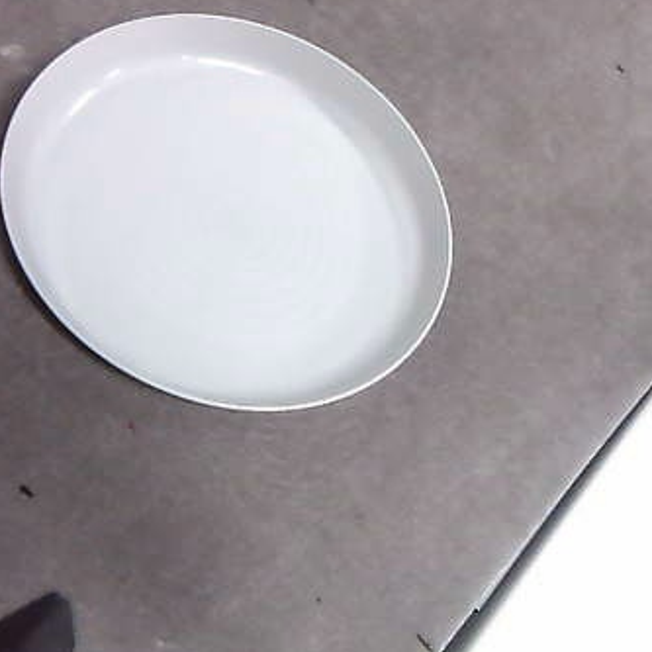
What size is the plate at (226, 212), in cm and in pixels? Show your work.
Physical size ≈ 18.7 cm
Opposite edges: (18, 108), (435, 316)
Size in pixels = √((435 − 18)² + (316 − 108)²) = 466 px
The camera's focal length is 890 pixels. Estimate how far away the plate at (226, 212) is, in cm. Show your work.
Distance from the camera = focal length × physical size ÷ size in pixels = 890 × 18.7 ÷ 466 = 35.7 cm
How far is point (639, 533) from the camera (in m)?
0.40
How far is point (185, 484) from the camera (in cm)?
33.8
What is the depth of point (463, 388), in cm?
39.9
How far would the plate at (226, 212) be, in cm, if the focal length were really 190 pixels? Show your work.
Distance from the camera = focal length × physical size ÷ size in pixels = 190 × 18.7 ÷ 466 = 7.6 cm
